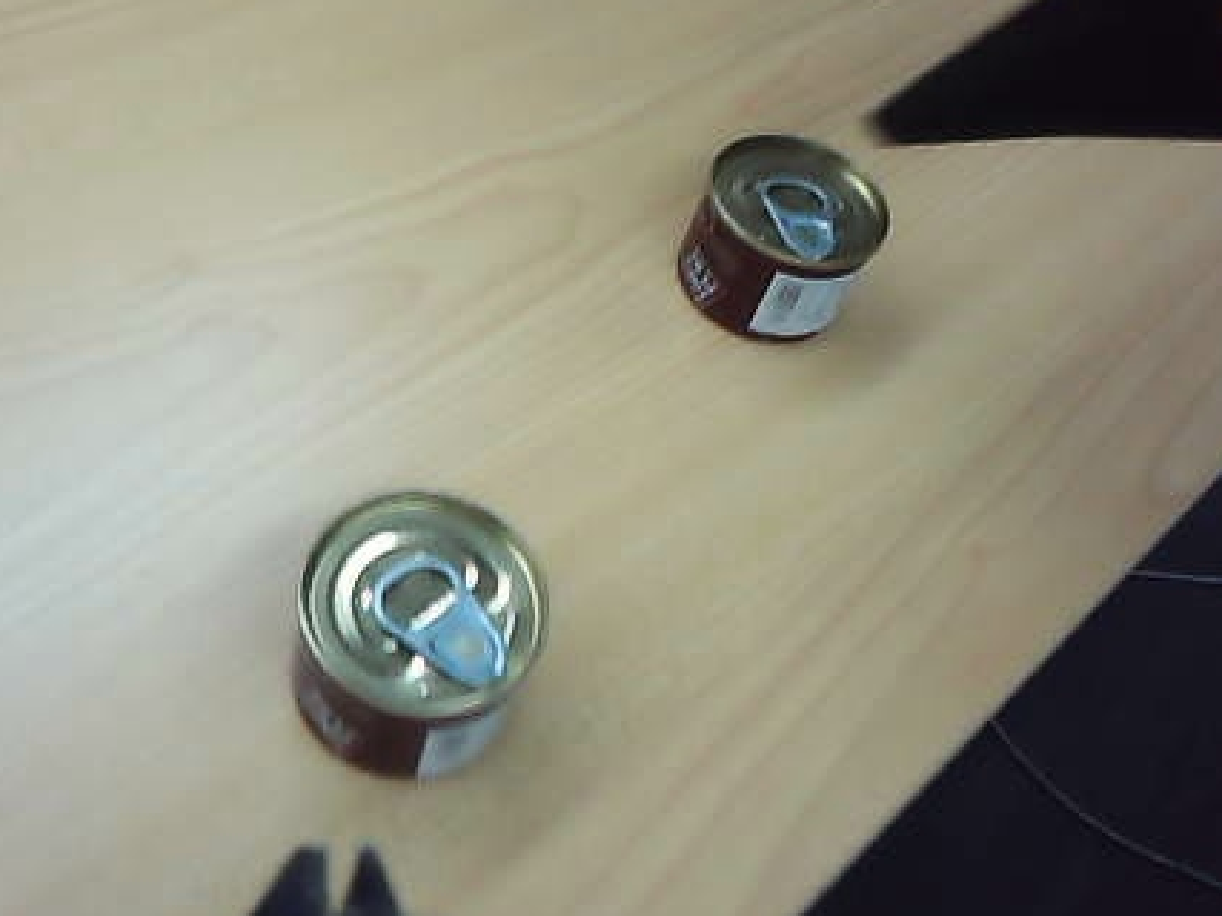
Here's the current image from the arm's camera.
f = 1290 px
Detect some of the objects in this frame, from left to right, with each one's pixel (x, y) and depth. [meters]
1. small tin can: [422, 616], 0.285 m
2. small tin can: [776, 241], 0.382 m

